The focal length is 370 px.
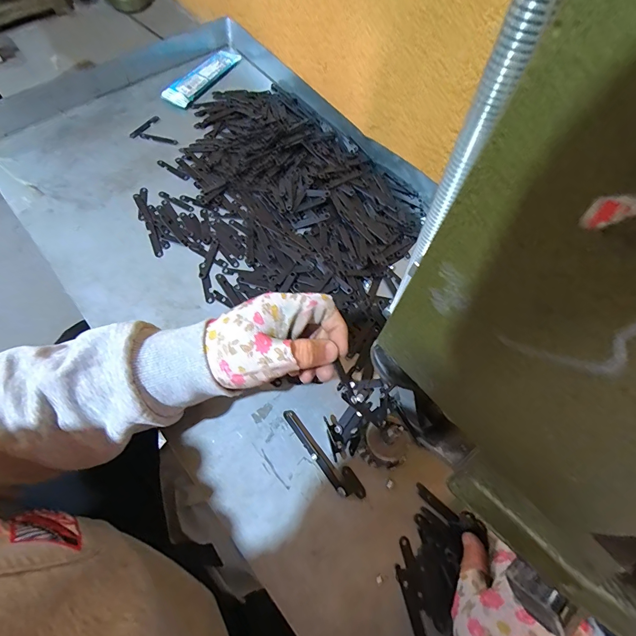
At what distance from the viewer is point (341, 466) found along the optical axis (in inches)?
13.00

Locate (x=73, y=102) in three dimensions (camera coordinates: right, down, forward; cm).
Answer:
(-33.7, -29.7, 50.4)

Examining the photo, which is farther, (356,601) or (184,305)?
(184,305)

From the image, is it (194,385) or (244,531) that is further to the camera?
(244,531)

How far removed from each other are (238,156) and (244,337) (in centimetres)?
31.6

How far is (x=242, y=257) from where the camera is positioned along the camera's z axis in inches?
16.37

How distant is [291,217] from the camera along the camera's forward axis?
17.27 inches

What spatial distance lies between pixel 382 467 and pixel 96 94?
61.1 centimetres

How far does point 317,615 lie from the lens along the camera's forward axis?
0.28m

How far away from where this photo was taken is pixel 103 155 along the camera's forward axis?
0.47 m

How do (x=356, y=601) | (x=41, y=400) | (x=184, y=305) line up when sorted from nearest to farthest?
(x=41, y=400) < (x=356, y=601) < (x=184, y=305)

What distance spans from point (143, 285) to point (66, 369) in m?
0.15

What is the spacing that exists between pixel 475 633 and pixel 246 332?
24.1 centimetres

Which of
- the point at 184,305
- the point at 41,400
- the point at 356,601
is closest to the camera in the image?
the point at 41,400

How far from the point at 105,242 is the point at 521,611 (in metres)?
0.49

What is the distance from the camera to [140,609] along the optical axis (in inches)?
9.31

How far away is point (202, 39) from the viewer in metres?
0.56

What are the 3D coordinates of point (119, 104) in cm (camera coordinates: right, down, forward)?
(-29.0, -31.0, 53.2)

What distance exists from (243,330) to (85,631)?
201mm

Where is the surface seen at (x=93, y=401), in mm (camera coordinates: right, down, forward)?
(-164, 61, 267)

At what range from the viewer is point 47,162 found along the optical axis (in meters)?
0.47

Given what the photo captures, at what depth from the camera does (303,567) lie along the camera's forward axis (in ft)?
0.97
